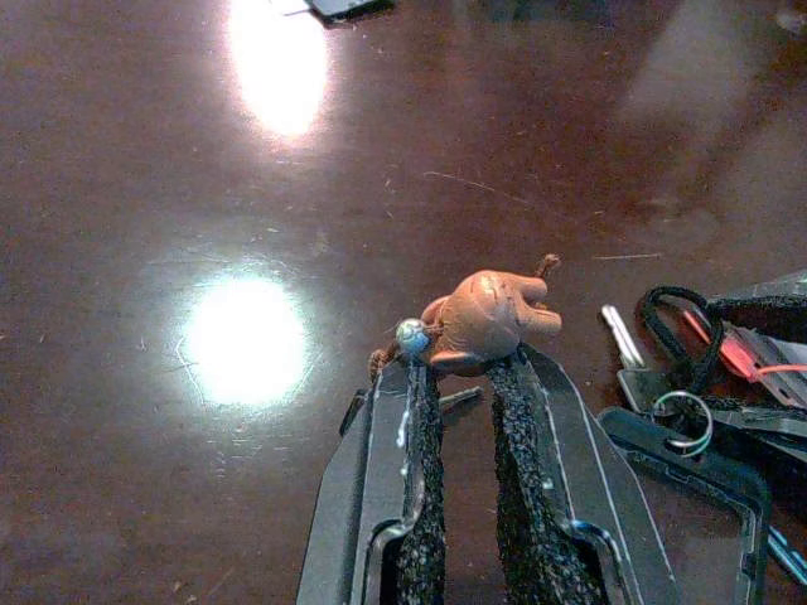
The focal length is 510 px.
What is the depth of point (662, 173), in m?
0.259
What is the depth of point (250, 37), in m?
0.291
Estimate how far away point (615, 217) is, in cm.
23.8
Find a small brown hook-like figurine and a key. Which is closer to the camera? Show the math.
Small brown hook-like figurine: at (477, 324), depth ~ 8.8 cm
Key: at (643, 385), depth ~ 18.4 cm
Compare the depths: 8.8 < 18.4
Answer: small brown hook-like figurine
